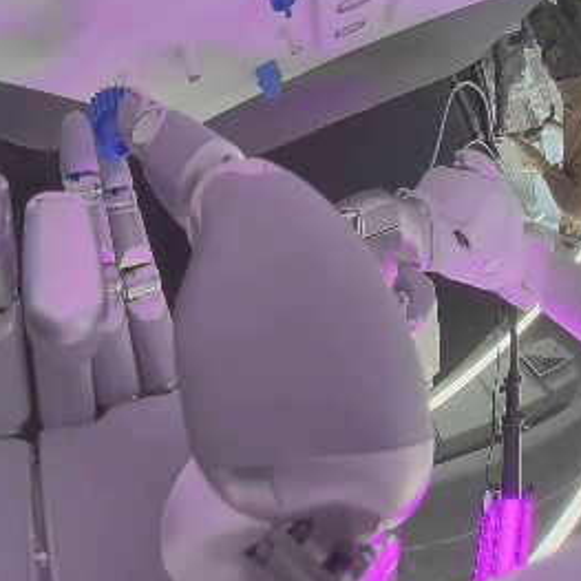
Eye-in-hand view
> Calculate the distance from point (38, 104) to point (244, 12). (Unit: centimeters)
roughly 15 cm
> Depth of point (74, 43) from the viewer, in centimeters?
roughly 10 cm
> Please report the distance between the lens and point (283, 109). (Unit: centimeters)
roughly 39 cm
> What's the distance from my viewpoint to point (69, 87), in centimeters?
roughly 13 cm
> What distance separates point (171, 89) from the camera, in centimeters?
roughly 20 cm
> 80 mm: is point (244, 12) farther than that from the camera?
yes
